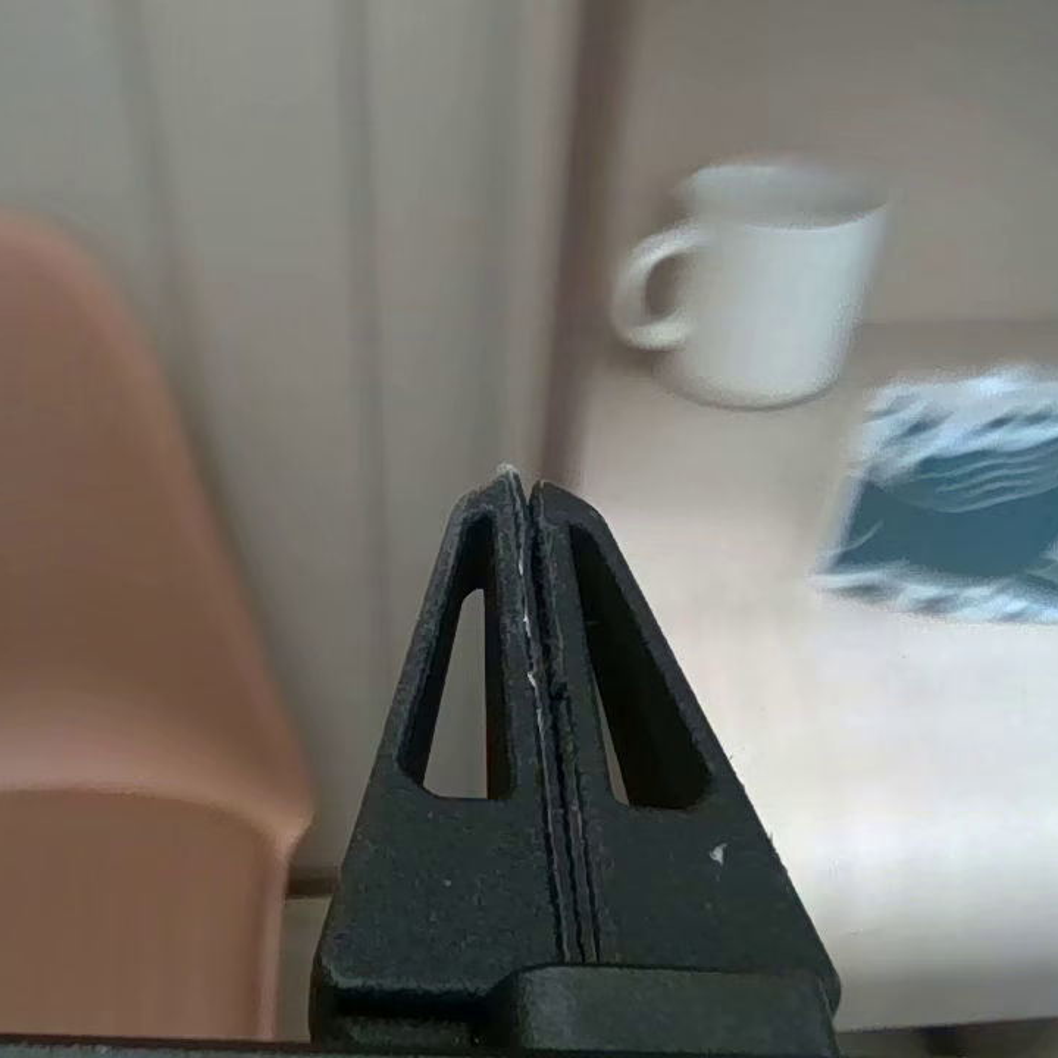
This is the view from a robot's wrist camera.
The ribbed white mug: how wide? It's about 5 inches across.
